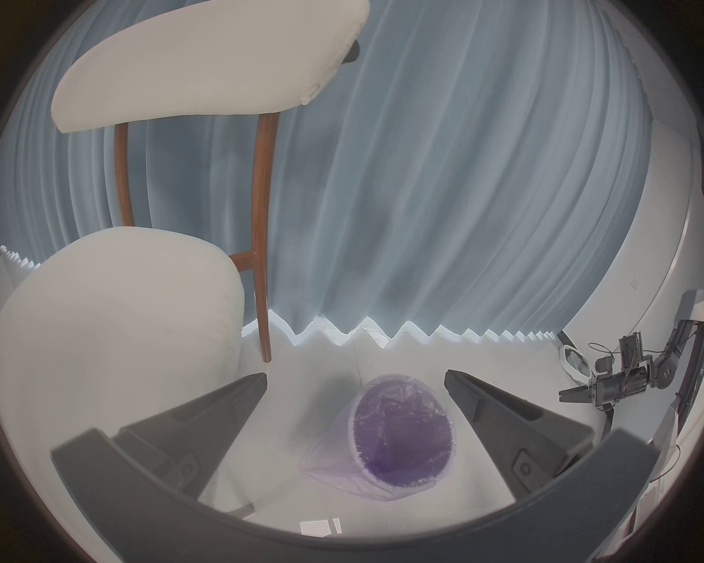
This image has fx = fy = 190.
Under 1.6 m from the camera, the surface at column 502, row 332? Write 1 for yes and 0 for no. 1
The surface at column 247, row 256 or the surface at column 476, row 166: which one is farther away from the camera? Tell me briefly. That would be the surface at column 476, row 166.
Is the surface at column 454, row 268 at a shallower depth than the surface at column 373, row 254? Write 1 for yes and 0 for no. 0
Please estimate how far the surface at column 247, row 256 lies from the surface at column 373, row 254. Report lengths in m. Tell me briefly. Looks like 0.316 m.
The surface at column 447, row 363 is how far from the surface at column 502, row 332 (m)? Tell me briefly. That's roughly 0.580 m.
